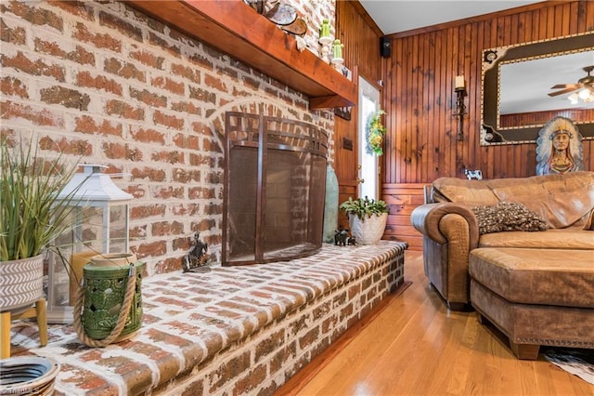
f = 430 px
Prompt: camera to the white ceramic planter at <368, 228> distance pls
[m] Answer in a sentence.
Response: The white ceramic planter at <368, 228> sits about 2.97 metres away.

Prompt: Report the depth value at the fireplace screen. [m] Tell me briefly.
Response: Roughly 2.18 metres.

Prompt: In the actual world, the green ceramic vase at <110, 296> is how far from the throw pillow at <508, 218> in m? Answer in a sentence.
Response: That's roughly 2.27 metres.

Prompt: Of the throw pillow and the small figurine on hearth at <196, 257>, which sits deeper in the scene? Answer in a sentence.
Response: My answer is the throw pillow.

